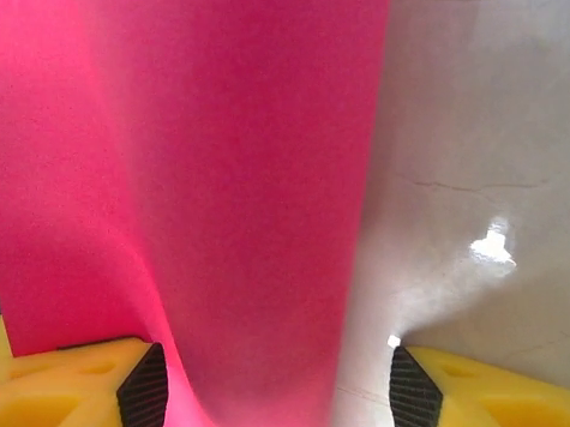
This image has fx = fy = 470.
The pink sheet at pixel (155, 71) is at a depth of 6.8 cm.
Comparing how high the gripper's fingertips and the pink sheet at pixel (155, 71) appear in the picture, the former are lower.
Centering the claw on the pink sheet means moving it 1.9 cm to the left and 5.8 cm up.
